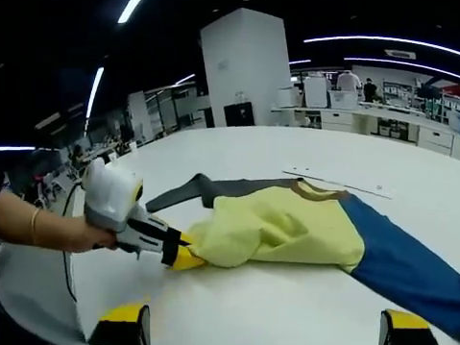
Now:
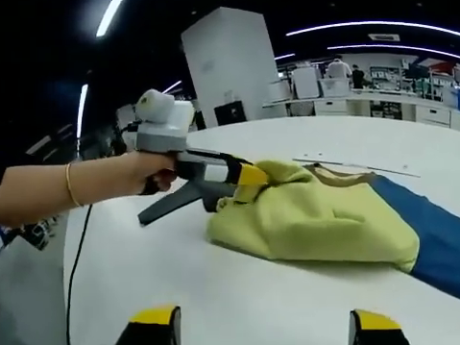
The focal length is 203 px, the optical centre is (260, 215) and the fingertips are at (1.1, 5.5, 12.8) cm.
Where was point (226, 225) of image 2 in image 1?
[204, 227]
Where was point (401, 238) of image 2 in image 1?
[347, 246]
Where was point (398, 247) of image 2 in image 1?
[341, 253]
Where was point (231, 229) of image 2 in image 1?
[207, 231]
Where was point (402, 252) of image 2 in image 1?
[345, 256]
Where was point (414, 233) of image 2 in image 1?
[362, 243]
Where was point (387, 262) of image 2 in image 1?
[332, 264]
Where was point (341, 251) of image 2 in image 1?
[295, 254]
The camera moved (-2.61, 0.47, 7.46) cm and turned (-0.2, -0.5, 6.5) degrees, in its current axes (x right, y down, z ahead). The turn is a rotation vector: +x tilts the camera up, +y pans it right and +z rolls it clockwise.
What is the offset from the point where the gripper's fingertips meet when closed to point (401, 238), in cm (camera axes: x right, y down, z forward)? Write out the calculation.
Match in image 1: (347, 246)
Lens distortion: too large to triangulate
Depth ≈ 17.4 cm
Right of the camera ≈ 14.7 cm
Down from the camera ≈ 2.4 cm
From the fingertips = (right, down, depth) - fingertips = (14.7, 2.4, 17.4) - (1.1, 5.5, 12.8) = (13.6, -3.1, 4.6) cm
Between the fingers? no
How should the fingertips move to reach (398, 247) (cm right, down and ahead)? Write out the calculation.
Match in image 1: (341, 253)
Lens distortion: too large to triangulate
Depth ≈ 16.5 cm
Right of the camera ≈ 13.5 cm
Down from the camera ≈ 3.1 cm
From the fingertips = (right, down, depth) - fingertips = (13.5, 3.1, 16.5) - (1.1, 5.5, 12.8) = (12.4, -2.4, 3.7) cm
Between the fingers? no
